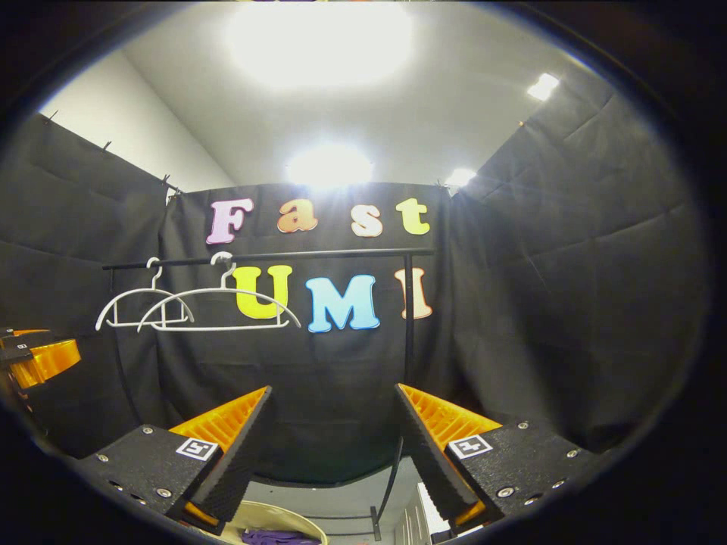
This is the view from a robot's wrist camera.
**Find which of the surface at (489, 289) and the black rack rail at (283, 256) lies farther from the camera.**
surface at (489, 289)

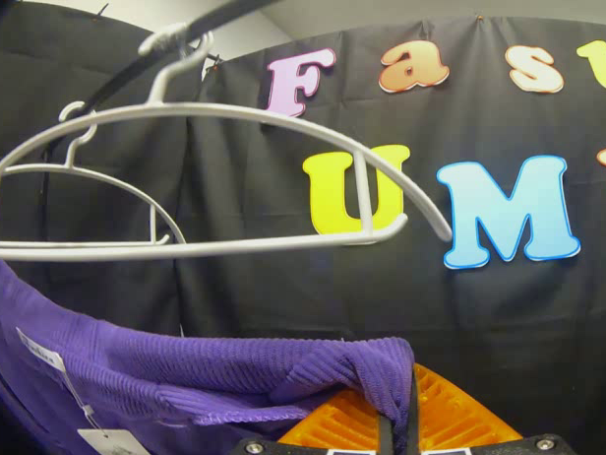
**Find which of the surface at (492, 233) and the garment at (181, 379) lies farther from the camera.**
surface at (492, 233)

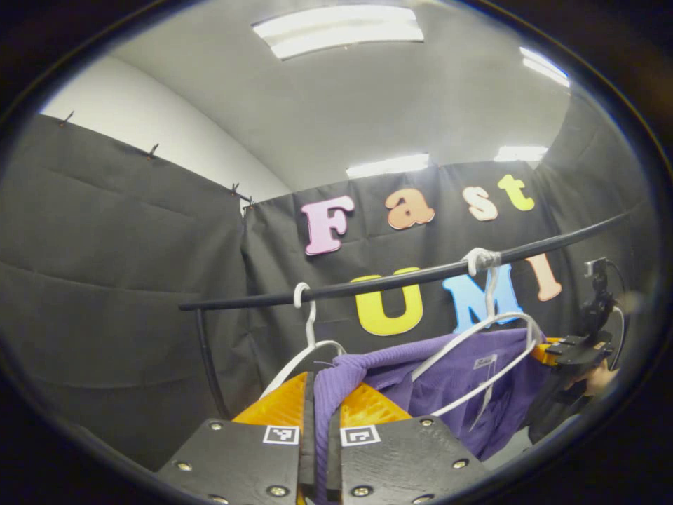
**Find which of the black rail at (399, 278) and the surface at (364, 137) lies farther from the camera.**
surface at (364, 137)

